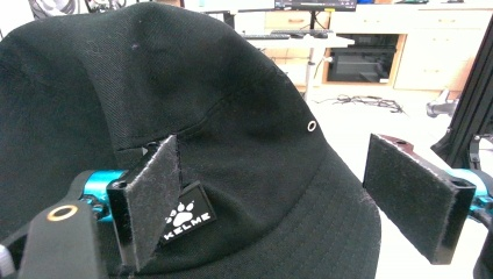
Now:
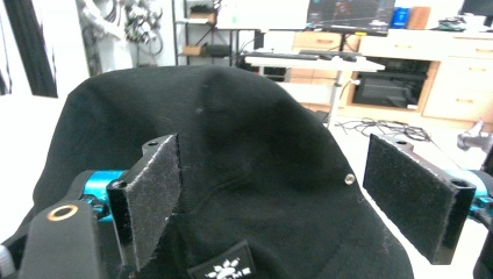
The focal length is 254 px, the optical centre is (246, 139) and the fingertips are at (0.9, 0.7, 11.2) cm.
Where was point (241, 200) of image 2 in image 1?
[198, 150]
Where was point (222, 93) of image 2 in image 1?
[161, 30]
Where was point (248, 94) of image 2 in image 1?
[190, 31]
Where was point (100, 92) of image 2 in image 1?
[28, 45]
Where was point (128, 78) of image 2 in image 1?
[55, 23]
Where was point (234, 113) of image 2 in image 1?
[177, 52]
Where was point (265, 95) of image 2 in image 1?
[210, 32]
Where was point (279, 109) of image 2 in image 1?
[227, 48]
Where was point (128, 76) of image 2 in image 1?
[55, 21]
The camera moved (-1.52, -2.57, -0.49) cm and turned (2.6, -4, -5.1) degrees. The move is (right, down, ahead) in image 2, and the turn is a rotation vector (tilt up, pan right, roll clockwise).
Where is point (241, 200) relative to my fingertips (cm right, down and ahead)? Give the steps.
Same point in image 1: (198, 150)
Lens distortion: small
Corrected for the turn = (198, 150) rotated by (-2.6, 4, 5.1) degrees = (215, 158)
Disparity in y = 158 - 200 = -42 px
Pixels from centre = 158 - 139 = 19 px
Depth = (focal length * move down - pixels from centre * move ahead) / disparity = (254 * (-2.57) - 19 * (-0.49)) / (-42) = (-652.78 - (-9.31)) / (-42) = -643.47 / (-42) = 15.3 cm
Right of the camera = (x - centre x) * depth / focal length = (241 - 246) * 15.3 / 254 = -0.3 cm
Down from the camera = (y - centre y) * depth / focal length = (200 - 139) * 15.3 / 254 = 3.7 cm
Offset = (right, down, depth) - fingertips = (-0.3, 3.7, 15.3) - (0.9, 0.7, 11.2) = (-1.2, 3.0, 4.1) cm
If I closed now, would that point be between the fingertips? no
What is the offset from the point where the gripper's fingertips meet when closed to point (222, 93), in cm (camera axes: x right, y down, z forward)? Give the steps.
Same point in image 1: (161, 30)
Lens distortion: small
Corrected for the turn = (161, 30) rotated by (-2.6, 4, 5.1) degrees = (191, 39)
Disparity in y = 39 - 93 = -54 px
Pixels from centre = 39 - 139 = -100 px
Depth = (focal length * move down - pixels from centre * move ahead) / disparity = (254 * (-2.57) - (-100) * (-0.49)) / (-54) = (-652.78 - 49) / (-54) = -701.78 / (-54) = 13.0 cm
Right of the camera = (x - centre x) * depth / focal length = (222 - 246) * 13.0 / 254 = -1.2 cm
Down from the camera = (y - centre y) * depth / focal length = (93 - 139) * 13.0 / 254 = -2.4 cm
Offset = (right, down, depth) - fingertips = (-1.2, -2.4, 13.0) - (0.9, 0.7, 11.2) = (-2.1, -3.1, 1.8) cm
If I closed now, would that point be between the fingertips? no
